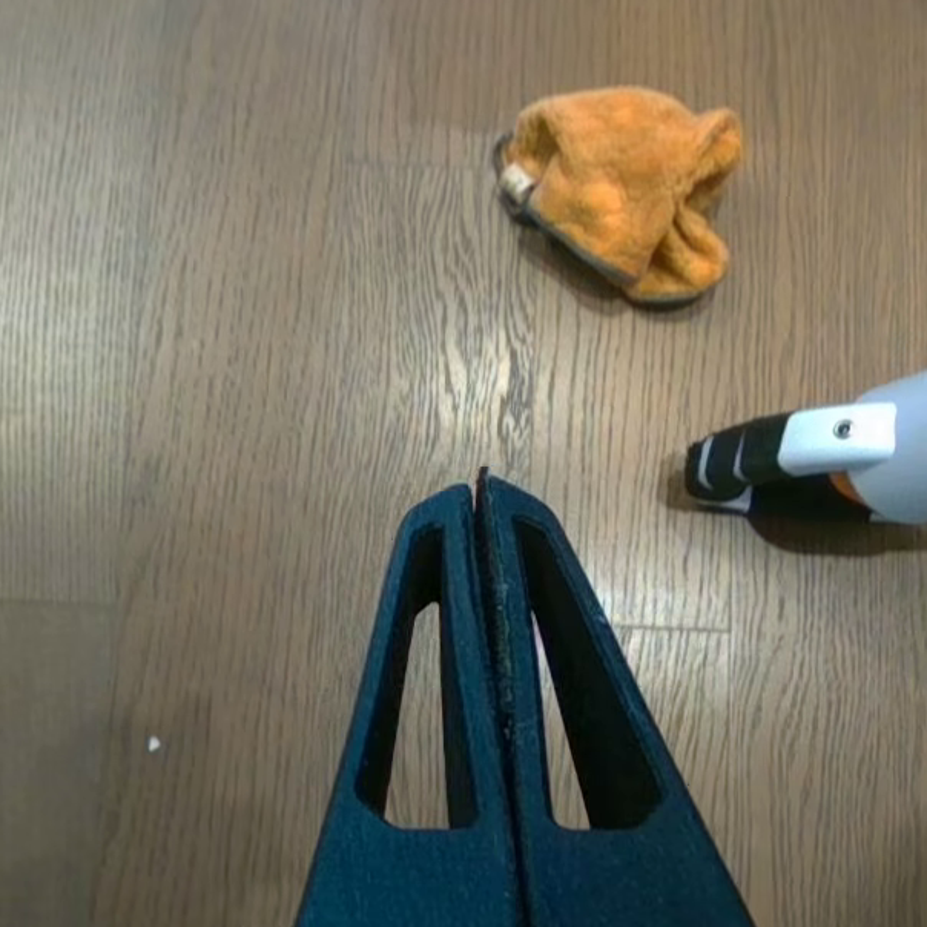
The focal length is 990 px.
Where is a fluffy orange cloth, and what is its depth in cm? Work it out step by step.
Position in the image: (614, 163)
Endpoints: (500, 177), (709, 204)
Size in the image = √((709 - 500)² + (204 - 177)²) = 211 px
True size ≈ 13.4 cm
Distance from the camera = focal length · true size / size in the image = 990 · 13.4 / 211 = 62.9 cm
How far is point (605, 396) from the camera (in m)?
0.63
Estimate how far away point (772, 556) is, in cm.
61.5
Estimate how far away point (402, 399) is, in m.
0.63
